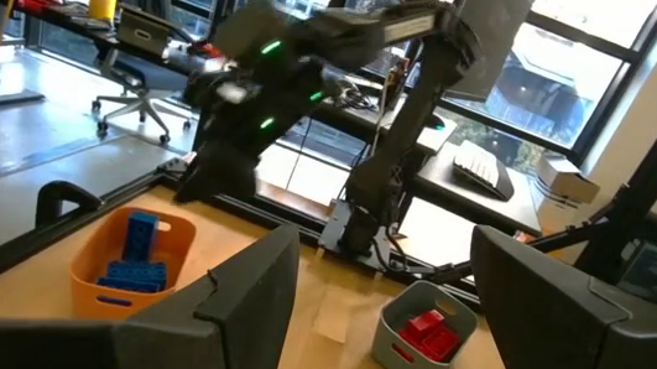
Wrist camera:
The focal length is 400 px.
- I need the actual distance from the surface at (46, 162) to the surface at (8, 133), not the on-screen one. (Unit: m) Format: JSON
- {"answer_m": 0.41}
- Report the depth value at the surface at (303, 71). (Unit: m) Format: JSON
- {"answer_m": 0.41}
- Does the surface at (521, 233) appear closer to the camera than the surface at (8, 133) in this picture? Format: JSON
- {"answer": true}
